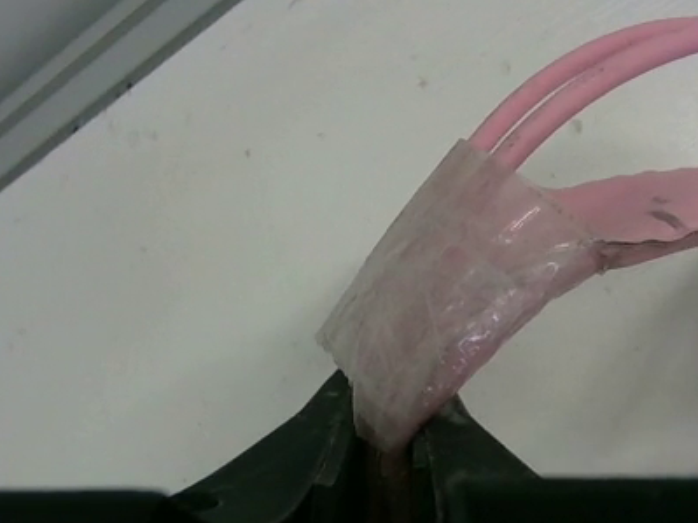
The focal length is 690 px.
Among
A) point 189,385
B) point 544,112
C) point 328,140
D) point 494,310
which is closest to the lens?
point 494,310

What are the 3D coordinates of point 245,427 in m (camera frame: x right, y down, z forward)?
(-0.060, 0.099, 0.408)

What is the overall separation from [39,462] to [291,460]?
1.415 ft

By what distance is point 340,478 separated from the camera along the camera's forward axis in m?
0.089

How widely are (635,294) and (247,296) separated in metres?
0.215

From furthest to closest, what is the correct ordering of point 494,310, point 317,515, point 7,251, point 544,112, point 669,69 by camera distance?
point 7,251
point 669,69
point 544,112
point 494,310
point 317,515

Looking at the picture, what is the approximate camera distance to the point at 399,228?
4.95 inches

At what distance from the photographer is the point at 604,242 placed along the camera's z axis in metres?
0.104

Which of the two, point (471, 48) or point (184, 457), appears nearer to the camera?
point (471, 48)

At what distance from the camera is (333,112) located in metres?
0.384

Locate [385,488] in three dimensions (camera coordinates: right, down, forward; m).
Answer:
(0.006, 0.036, 0.106)

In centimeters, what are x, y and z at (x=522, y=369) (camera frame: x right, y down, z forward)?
(9.1, 5.7, 35.0)

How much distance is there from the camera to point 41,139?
46.7 cm

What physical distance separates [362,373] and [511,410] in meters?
0.262

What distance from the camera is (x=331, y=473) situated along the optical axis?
86 mm

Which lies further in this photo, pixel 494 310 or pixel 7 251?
pixel 7 251

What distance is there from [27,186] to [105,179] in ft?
0.196

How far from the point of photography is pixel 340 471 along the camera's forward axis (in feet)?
0.292

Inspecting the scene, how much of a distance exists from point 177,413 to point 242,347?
0.062 metres

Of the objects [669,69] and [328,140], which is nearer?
[669,69]

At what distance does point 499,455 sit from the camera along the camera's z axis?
0.292 feet

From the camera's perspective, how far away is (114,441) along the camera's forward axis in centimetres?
44.0

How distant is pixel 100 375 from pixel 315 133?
0.205m
